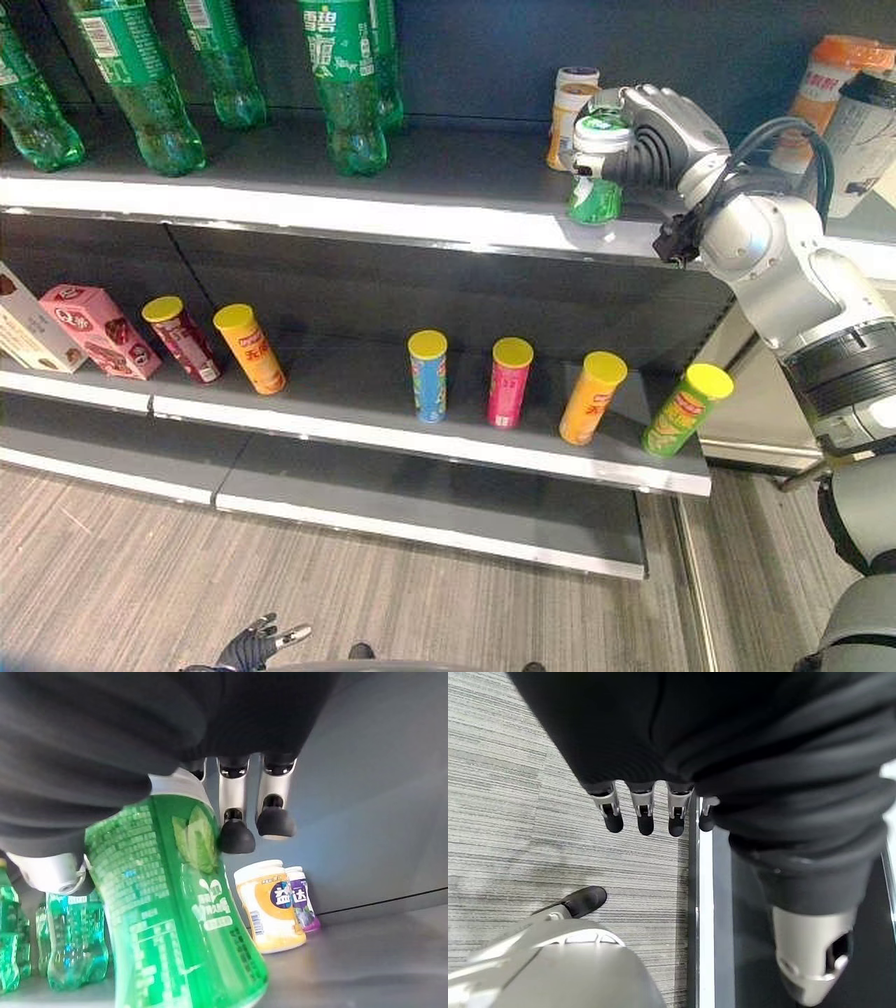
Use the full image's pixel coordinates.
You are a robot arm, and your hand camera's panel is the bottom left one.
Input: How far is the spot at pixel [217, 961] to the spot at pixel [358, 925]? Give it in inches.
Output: 10.5 inches
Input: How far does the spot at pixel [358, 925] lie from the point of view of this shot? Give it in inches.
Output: 10.6 inches
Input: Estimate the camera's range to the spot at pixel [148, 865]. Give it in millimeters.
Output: 81 millimeters
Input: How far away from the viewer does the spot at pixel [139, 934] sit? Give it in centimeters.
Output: 7.8 centimeters
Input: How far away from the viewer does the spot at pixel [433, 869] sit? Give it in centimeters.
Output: 25.8 centimeters
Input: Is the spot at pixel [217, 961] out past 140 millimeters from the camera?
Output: No
